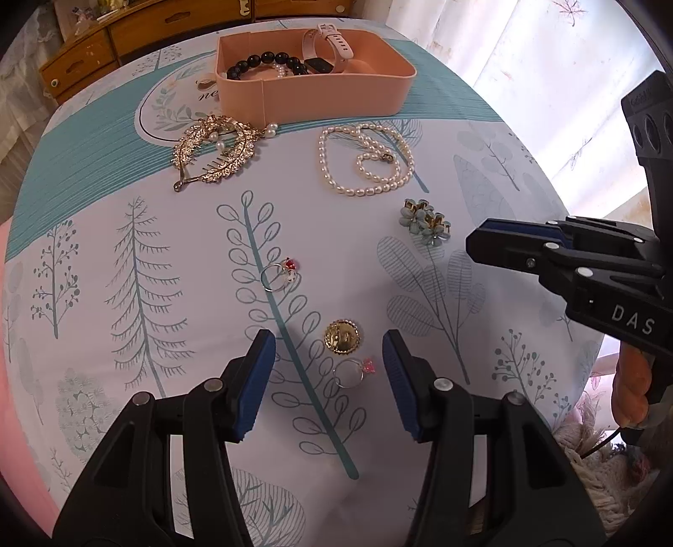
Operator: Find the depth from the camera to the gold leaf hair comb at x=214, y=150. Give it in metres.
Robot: approx. 0.175 metres
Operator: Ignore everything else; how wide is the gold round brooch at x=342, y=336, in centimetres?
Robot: approx. 2.1 centimetres
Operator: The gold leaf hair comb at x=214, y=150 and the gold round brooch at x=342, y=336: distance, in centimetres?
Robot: approx. 16.6 centimetres
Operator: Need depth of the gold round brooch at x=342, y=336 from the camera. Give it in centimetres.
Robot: approx. 14.0 centimetres
